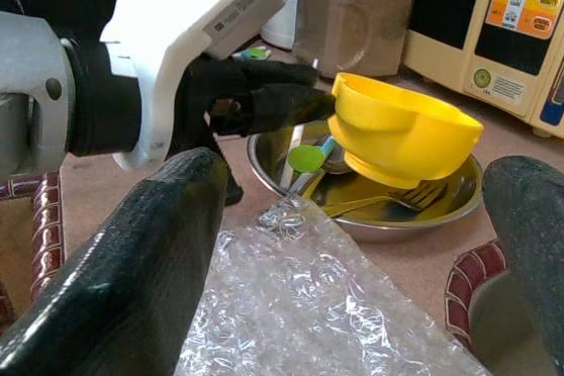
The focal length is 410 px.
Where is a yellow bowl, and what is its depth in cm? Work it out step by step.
Position in the image: (402, 136)
Edge pixels: (331, 117), (466, 158)
Size in the image = √((466 − 331)² + (158 − 117)²) = 141 px
Actual size ≈ 8.7 cm
Distance = focal length × actual size / size in the image = 410 × 8.7 / 141 = 25.3 cm
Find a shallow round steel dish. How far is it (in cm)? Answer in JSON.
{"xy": [461, 202], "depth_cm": 25.6}
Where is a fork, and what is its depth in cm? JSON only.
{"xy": [418, 199], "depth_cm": 27.5}
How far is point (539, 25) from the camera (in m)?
0.350
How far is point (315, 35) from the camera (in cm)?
46.0
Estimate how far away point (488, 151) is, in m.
0.365
